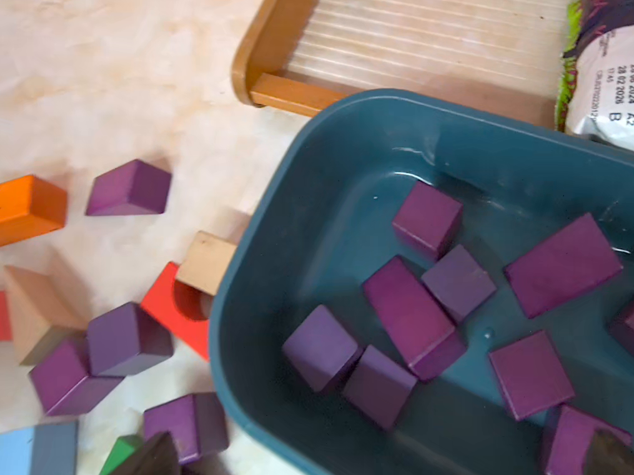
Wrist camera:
Seen through the back of a slide of this image, which side holds the orange block seen at 13,211, right or left? right
Suppose I mirror this picture across its horizontal axis. Would the purple brick seen at 571,263 then appear on the right or left? right
The arm sets a ruler down so it separates the purple brick seen at 571,263 from the orange block seen at 13,211. Which side of the ruler is the purple brick seen at 571,263 on in the image, right or left? right
